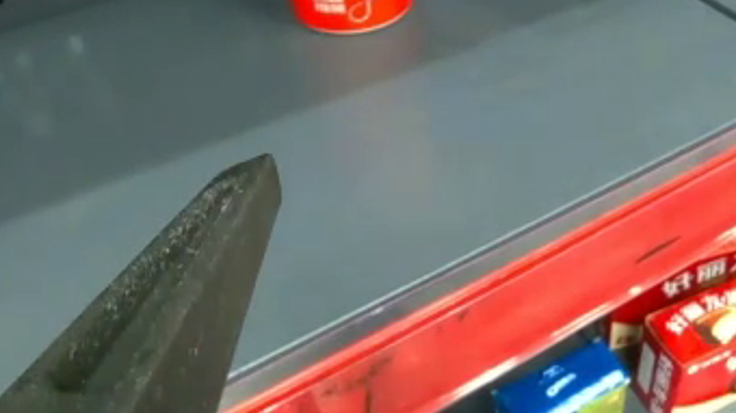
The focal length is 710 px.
1. How far is point 401,81 located from point 282,396, in centimetres? Just the number.
17.0
2. Report the depth value at point 338,264. Measure in centimetres. Just the number.
26.8
3. depth check: point 431,299 vs point 241,206, which is farther
point 431,299
4. Distance of point 431,299 relative to point 241,206, in centimetres? Just the number.
14.1
5. How far back from the lens is point 282,396, in centimetres? Just the number.
23.7
6. Say the depth of point 401,81. Measure in centimetres. Just the number.
34.7
7. Need depth of point 546,204 from the camera. Measure in centimetres. Just the number.
27.4
